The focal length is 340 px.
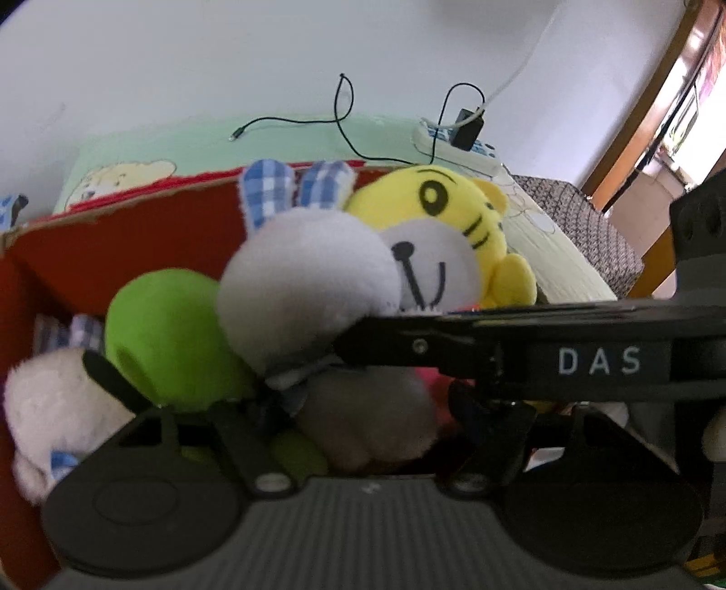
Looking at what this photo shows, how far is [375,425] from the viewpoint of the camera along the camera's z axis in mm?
123

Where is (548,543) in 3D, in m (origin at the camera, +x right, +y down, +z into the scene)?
(0.028, 0.039, 0.038)

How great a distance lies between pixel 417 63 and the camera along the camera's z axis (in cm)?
51.8

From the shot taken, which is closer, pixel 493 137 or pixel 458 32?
pixel 458 32

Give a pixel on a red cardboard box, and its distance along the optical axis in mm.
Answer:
(113, 245), 146 mm

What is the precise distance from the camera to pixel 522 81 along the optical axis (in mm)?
645

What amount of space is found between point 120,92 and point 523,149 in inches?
39.41

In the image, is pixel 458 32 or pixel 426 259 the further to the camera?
pixel 458 32

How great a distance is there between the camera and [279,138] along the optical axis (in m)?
0.453

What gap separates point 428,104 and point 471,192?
566mm

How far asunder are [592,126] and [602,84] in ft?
0.631

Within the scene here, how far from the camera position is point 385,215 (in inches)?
6.98

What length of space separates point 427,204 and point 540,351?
11.9cm

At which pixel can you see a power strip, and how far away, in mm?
(453,140), 519 mm

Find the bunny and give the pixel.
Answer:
(308, 281)

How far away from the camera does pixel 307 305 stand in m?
0.113

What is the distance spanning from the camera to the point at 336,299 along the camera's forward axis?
11.5 centimetres

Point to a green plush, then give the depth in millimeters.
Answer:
[168,336], 107 millimeters

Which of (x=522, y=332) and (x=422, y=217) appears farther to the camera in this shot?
(x=422, y=217)

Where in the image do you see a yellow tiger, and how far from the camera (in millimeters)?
(453, 218), 168 millimeters

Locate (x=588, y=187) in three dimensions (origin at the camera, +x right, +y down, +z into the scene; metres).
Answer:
(0.944, -0.504, 1.203)

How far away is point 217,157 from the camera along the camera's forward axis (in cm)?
38.4
